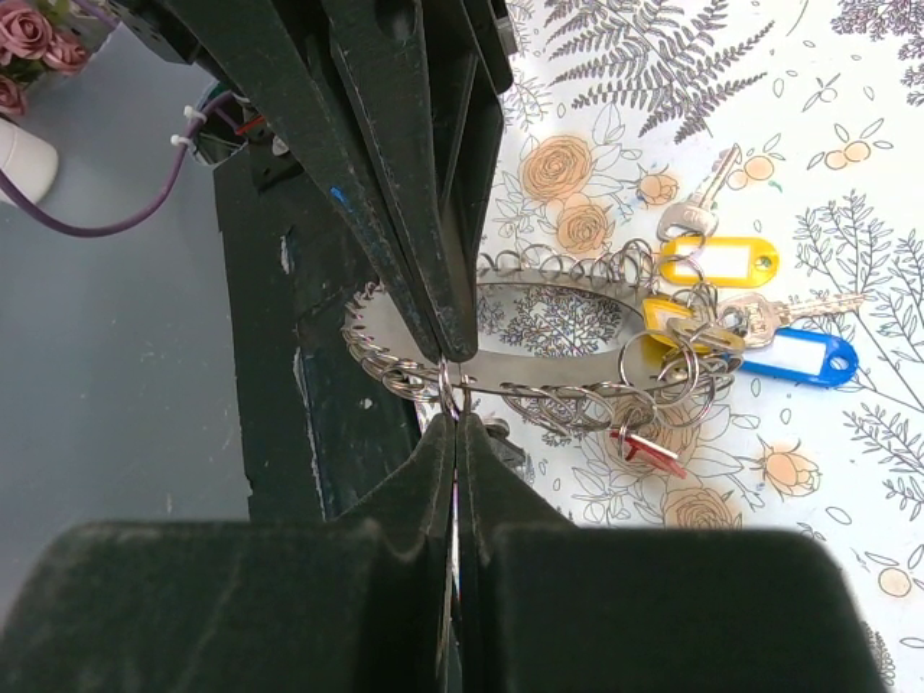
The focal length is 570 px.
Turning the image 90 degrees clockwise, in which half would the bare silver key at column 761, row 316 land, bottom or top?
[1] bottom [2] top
1
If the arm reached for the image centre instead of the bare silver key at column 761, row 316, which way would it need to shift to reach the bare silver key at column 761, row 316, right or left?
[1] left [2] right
2
